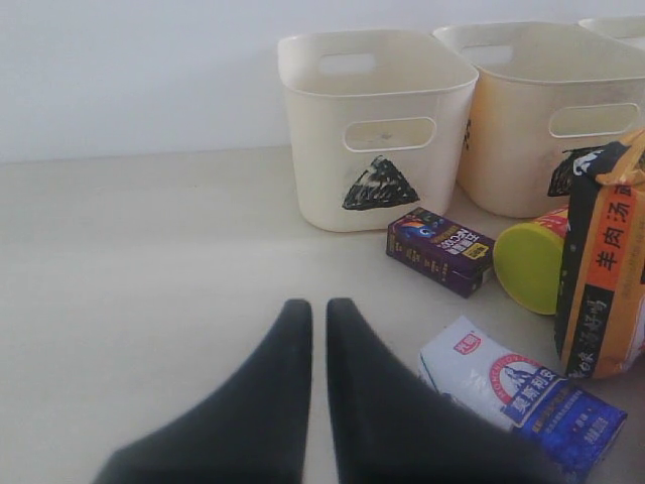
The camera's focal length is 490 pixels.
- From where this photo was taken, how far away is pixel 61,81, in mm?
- 606 mm.
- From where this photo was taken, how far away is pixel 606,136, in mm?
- 443 mm.
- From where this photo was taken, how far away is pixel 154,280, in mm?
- 429 mm.
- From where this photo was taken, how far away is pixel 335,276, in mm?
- 428 mm.
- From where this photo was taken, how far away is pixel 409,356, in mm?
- 348 mm.
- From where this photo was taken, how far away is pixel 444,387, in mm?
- 280 mm.
